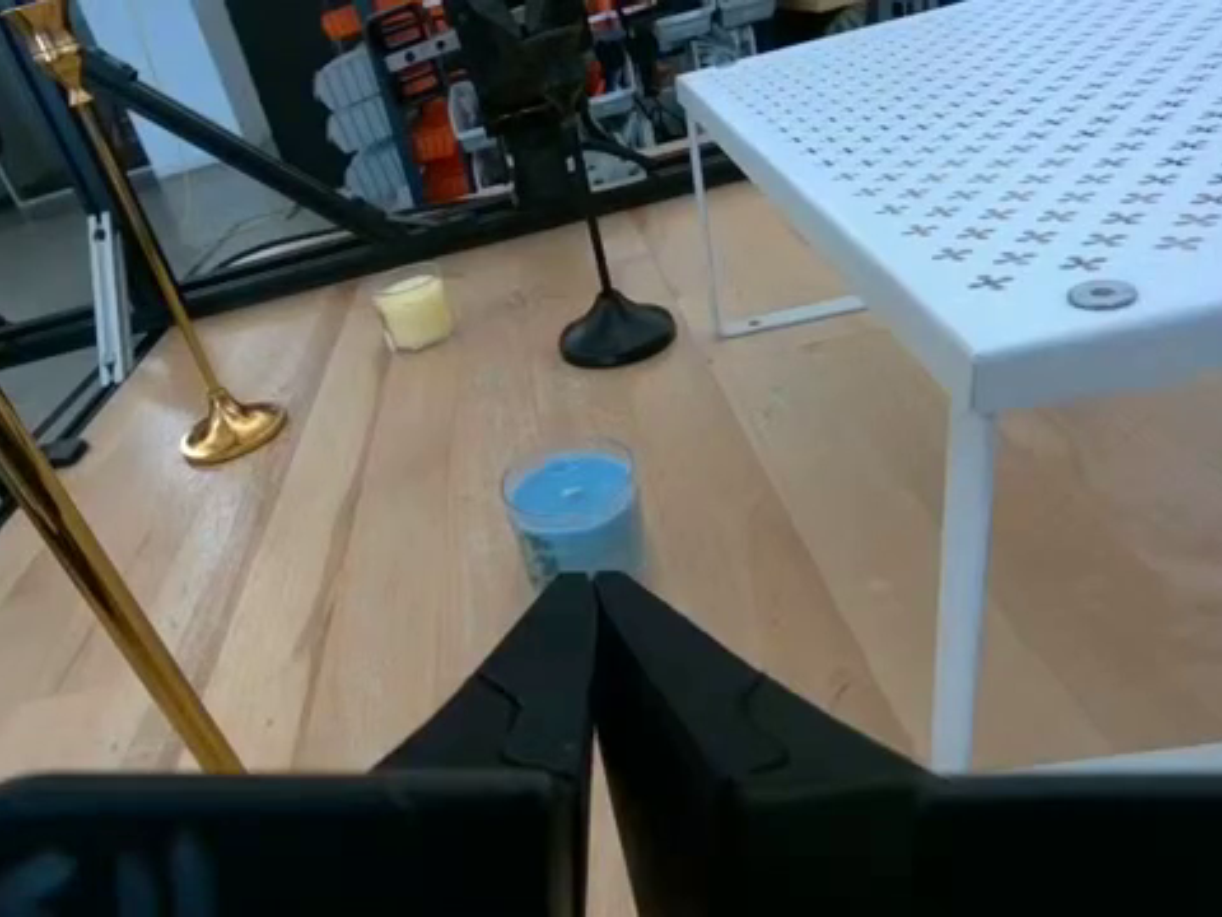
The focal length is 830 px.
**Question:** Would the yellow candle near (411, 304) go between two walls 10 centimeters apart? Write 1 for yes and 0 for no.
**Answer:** 1

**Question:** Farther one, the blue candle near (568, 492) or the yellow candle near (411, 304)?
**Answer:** the yellow candle

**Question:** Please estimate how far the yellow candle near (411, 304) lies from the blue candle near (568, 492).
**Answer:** approx. 10.9 inches

